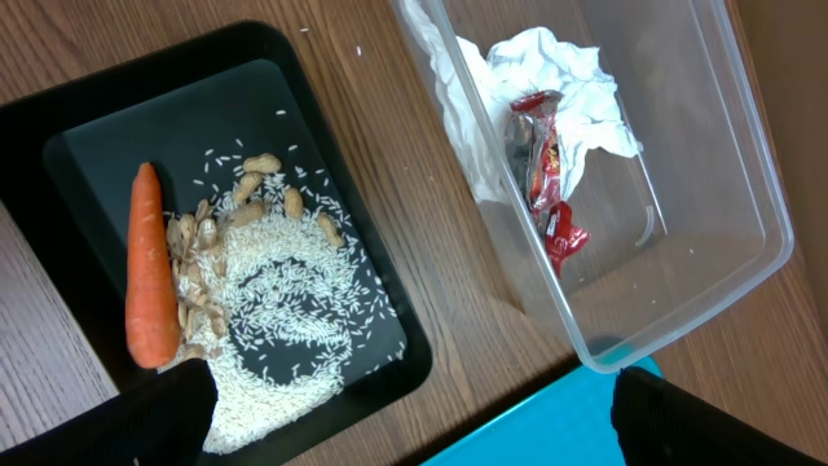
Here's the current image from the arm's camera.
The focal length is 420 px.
For the next grasp on the black tray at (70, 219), shift left or shift right?

Should be left.

Relative to where the hand is now, is the carrot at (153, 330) left or right?

My answer: left.

Tell me whether the jaws would still fall short of the carrot once pushed 4 inches along their axis. (yes/no)

yes

Quick check: fingertips to the black tray, along the approach axis, how far?

About 7.1 inches.

